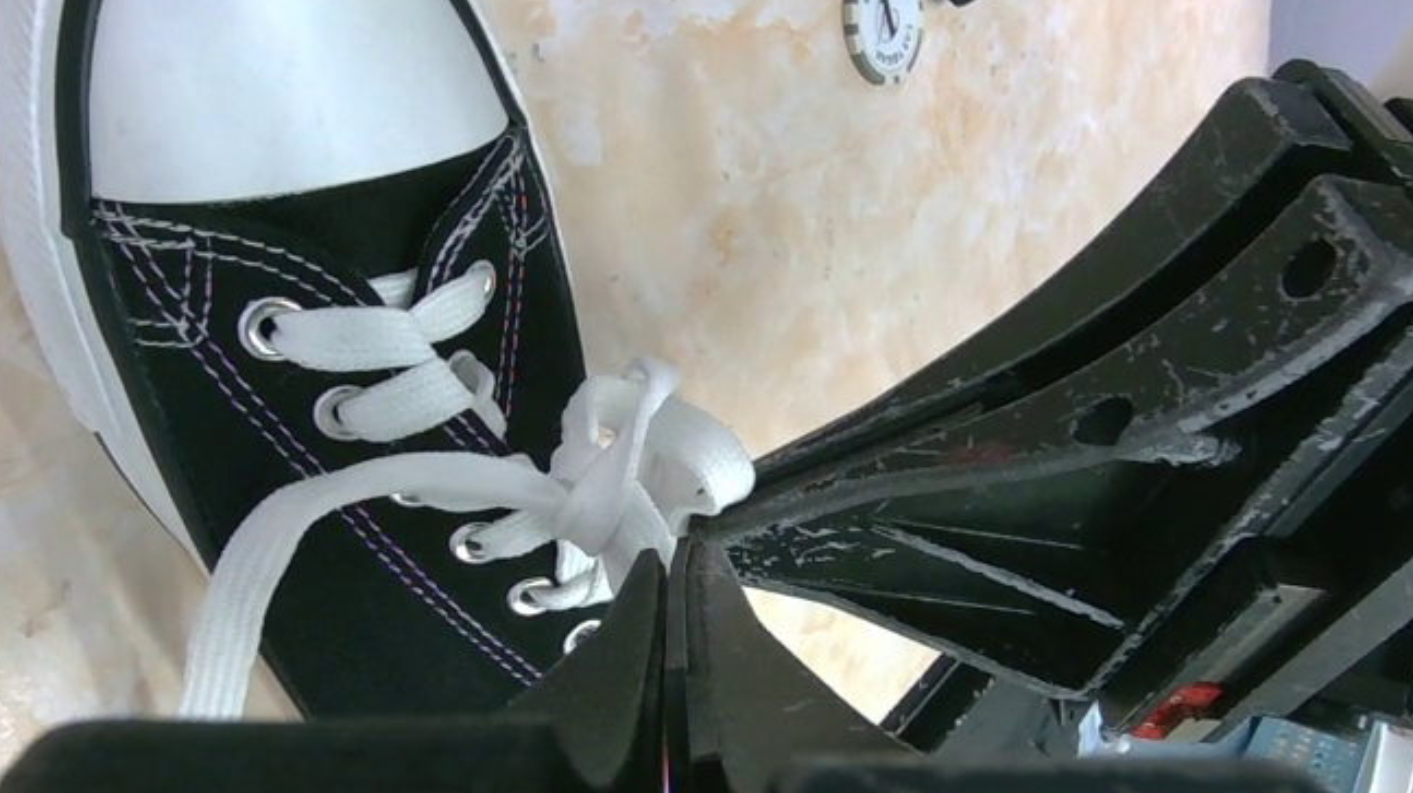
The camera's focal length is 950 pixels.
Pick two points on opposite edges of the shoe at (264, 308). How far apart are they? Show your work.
Physical size ≈ 8.7 cm
Opposite edges: (65, 391), (549, 191)
Size in the image = √((549 - 65)² + (391 - 191)²) = 524 px
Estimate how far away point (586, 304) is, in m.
0.229
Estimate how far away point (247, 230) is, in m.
0.129
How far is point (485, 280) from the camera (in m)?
0.166
